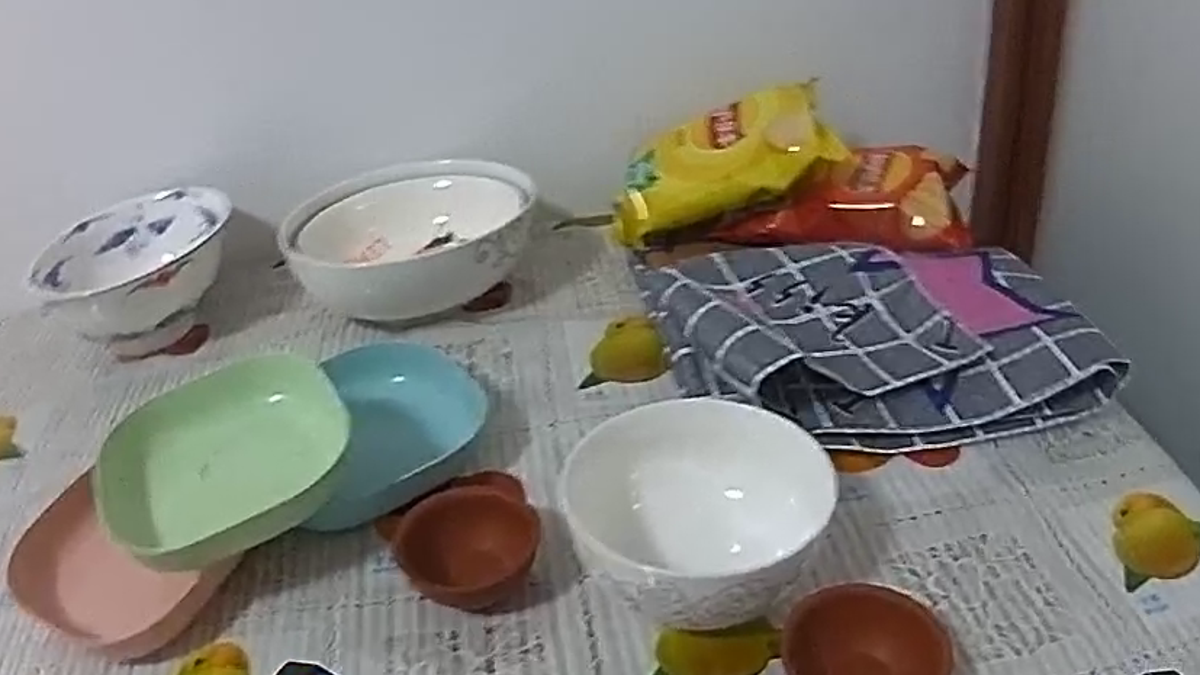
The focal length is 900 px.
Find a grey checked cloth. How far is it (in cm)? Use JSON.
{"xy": [878, 350], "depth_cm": 54.7}
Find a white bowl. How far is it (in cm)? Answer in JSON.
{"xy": [701, 507], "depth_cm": 43.9}
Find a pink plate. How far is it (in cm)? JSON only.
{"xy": [73, 579], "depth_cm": 39.7}
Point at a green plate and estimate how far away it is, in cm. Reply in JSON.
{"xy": [225, 460], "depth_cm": 43.6}
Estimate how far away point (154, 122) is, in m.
0.61
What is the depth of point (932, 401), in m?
0.52
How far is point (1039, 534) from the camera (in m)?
0.46
